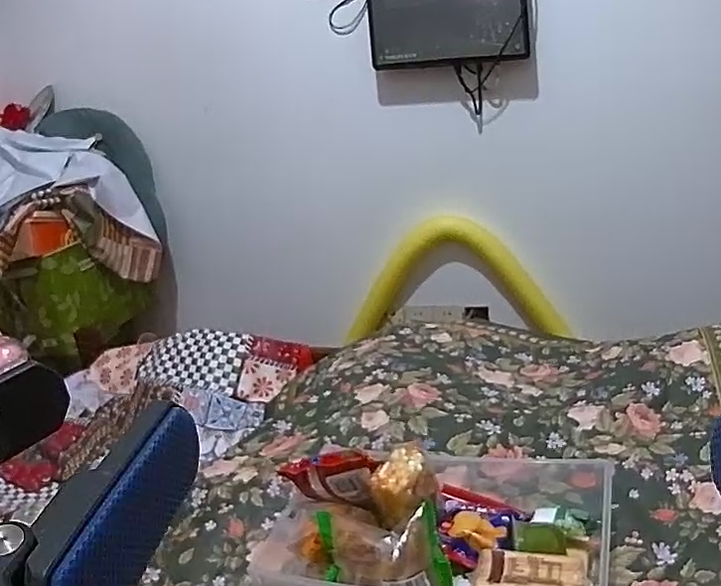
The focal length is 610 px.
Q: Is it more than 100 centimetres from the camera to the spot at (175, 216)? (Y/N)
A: Y
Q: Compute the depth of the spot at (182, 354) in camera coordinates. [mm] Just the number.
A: 1195
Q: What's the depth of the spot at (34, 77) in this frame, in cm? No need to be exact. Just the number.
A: 188
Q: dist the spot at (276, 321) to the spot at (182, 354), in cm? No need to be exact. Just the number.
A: 72
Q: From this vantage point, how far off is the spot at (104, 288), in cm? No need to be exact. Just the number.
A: 171
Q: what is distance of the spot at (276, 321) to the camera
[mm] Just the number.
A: 1903
